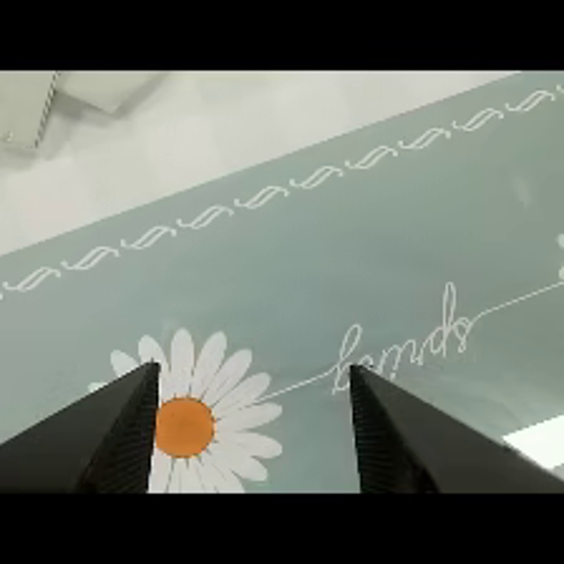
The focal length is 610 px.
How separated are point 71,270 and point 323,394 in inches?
6.55

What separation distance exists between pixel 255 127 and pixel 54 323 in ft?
0.531

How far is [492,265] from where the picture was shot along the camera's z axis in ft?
1.238

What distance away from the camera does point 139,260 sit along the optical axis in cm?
34.9

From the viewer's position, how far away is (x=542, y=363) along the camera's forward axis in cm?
38.8

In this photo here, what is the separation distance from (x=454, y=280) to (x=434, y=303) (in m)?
0.019

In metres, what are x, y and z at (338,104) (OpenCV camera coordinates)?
(0.044, -0.110, 0.354)

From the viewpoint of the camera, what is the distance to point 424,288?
373 millimetres

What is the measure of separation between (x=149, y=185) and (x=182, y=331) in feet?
0.284

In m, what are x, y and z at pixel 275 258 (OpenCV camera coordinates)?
(0.007, -0.020, 0.360)

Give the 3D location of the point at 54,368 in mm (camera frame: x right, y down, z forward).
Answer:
(-121, 45, 349)

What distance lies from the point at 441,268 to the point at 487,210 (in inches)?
1.79

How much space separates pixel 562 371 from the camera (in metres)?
0.390

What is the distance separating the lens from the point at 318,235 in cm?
36.1

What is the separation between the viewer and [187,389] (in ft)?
1.180

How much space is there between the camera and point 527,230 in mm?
378

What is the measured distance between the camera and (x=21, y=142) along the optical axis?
0.333 m

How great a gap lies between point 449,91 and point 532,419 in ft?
0.701
